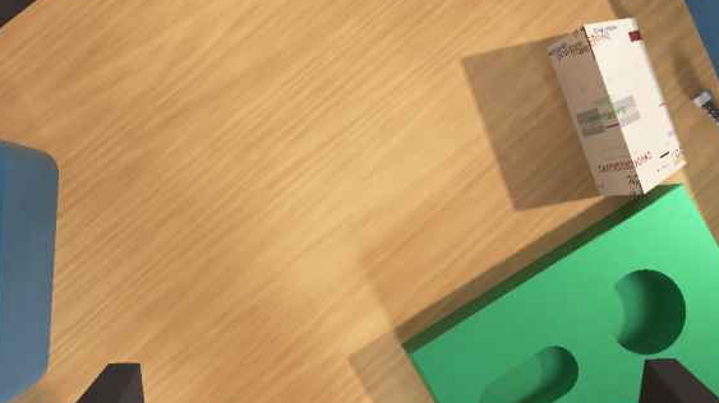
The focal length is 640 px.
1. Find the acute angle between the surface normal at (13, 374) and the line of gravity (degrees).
90°
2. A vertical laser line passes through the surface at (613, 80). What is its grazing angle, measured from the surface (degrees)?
52°
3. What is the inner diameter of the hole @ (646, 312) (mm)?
35 millimetres
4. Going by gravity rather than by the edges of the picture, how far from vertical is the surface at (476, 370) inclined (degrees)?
90°
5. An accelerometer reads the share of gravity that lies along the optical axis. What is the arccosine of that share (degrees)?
7°
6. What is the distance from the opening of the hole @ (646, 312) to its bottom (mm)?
16 millimetres
